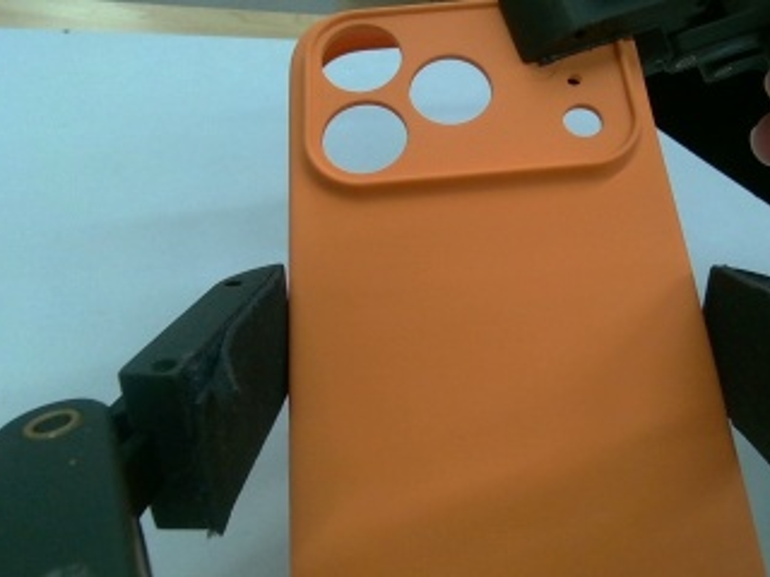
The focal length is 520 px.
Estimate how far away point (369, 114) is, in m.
0.32
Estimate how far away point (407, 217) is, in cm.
9.0
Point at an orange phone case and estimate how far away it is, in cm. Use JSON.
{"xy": [513, 450], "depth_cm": 7.6}
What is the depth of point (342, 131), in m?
0.30
